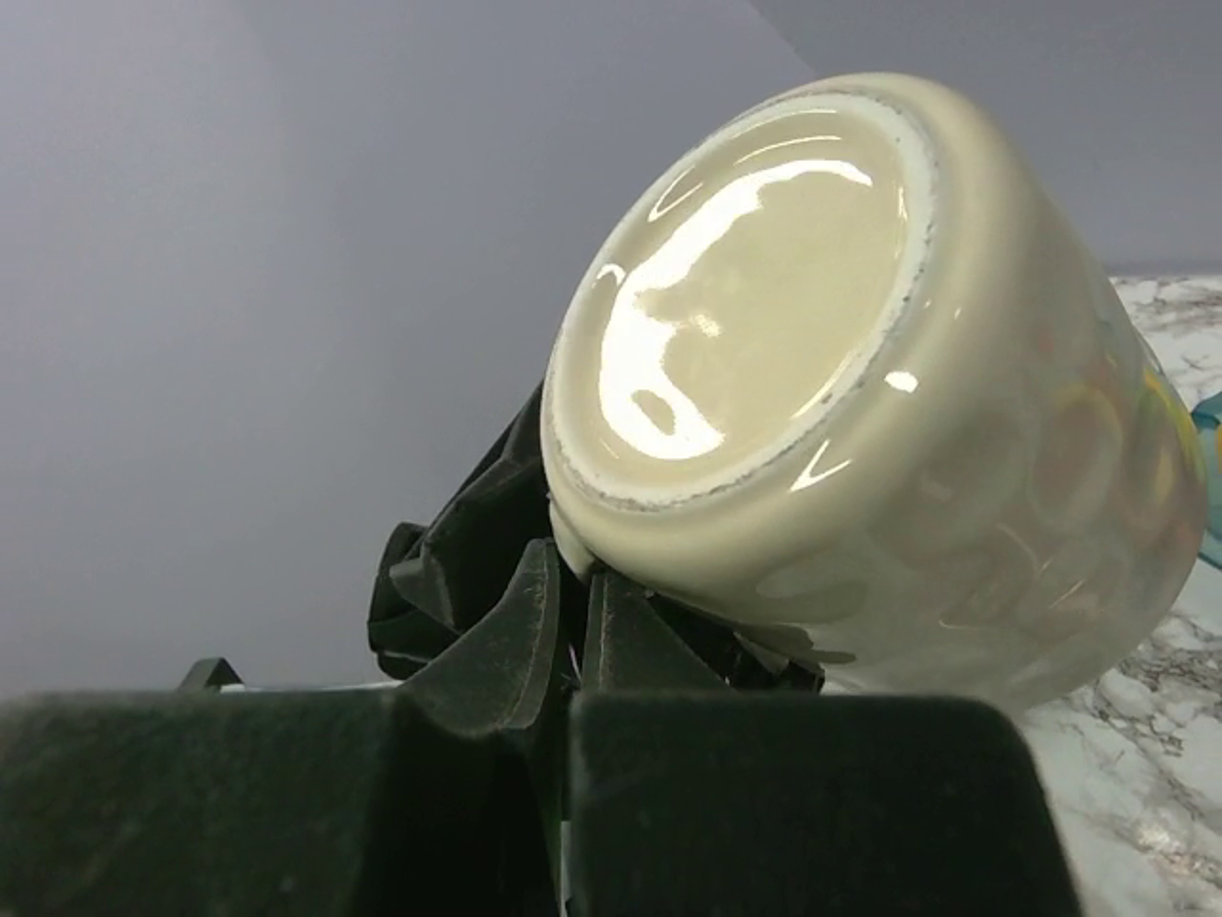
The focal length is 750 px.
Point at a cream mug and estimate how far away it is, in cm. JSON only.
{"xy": [863, 415], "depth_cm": 8.8}
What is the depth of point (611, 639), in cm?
9.4
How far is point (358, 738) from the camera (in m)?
0.034
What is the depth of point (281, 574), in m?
0.735
